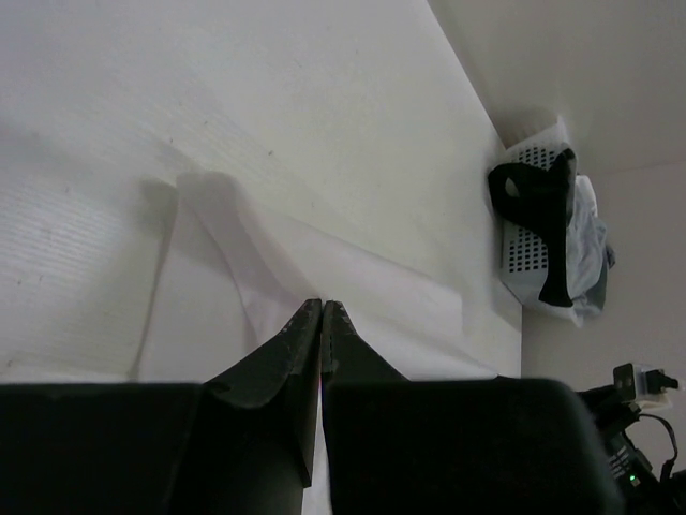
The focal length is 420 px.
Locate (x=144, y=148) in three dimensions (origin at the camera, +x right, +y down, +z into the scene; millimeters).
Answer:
(-102, -61, 221)

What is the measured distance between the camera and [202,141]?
0.251 meters

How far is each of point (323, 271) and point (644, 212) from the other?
2.620 feet

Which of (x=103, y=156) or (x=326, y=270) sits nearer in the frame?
(x=103, y=156)

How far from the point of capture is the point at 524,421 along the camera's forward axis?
0.031 metres

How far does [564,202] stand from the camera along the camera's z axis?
26.26 inches

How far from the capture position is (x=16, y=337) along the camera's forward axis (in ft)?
0.561

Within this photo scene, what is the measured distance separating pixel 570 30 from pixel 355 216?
48.8 cm

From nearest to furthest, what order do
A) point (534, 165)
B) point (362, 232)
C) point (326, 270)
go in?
point (326, 270), point (362, 232), point (534, 165)

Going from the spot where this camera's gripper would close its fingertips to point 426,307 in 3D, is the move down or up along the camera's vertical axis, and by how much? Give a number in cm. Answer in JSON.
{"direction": "down", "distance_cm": 3.4}

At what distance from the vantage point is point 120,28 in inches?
8.45

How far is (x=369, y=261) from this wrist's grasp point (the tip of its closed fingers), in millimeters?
243

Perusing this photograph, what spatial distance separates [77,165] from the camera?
19.4 cm

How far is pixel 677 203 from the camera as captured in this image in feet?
2.601

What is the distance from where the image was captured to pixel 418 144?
19.61 inches

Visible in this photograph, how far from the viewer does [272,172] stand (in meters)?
0.297

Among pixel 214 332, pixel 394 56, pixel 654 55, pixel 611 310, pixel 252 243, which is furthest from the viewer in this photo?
pixel 611 310

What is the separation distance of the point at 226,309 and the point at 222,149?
0.329ft

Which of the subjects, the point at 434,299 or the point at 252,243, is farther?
the point at 434,299

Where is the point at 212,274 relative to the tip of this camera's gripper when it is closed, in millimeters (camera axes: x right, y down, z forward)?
(-69, -10, 101)

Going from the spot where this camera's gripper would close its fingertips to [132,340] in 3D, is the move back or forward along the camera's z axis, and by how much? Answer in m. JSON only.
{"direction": "forward", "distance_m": 0.060}

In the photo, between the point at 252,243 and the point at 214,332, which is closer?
the point at 214,332

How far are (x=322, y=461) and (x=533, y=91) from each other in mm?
814

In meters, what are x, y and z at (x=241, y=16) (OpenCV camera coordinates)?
(-0.064, -0.169, 0.283)

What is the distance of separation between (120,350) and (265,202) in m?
0.133

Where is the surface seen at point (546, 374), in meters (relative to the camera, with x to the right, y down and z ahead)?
(0.416, 0.220, 0.819)

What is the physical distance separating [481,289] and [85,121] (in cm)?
57.8
